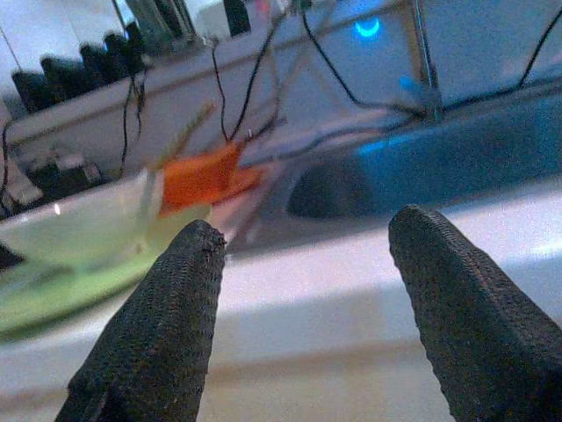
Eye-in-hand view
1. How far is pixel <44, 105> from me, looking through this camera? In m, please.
0.792 m, roughly.
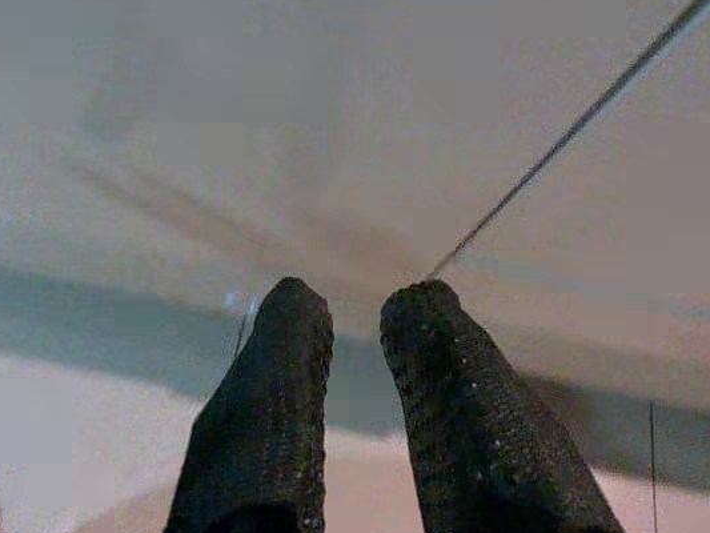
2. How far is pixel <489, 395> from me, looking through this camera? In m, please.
0.067 m, roughly.
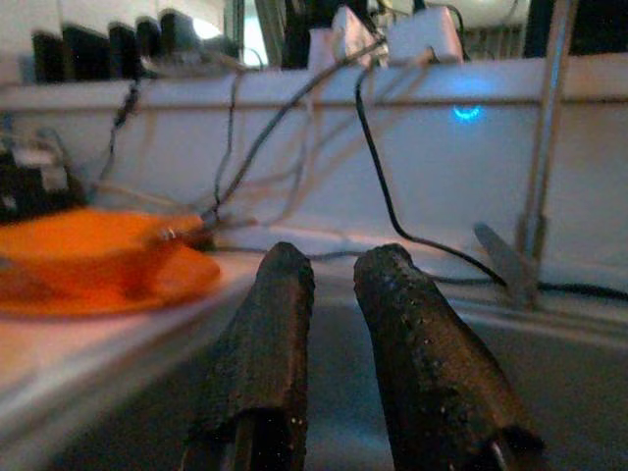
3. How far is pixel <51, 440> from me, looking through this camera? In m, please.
0.195 m, roughly.
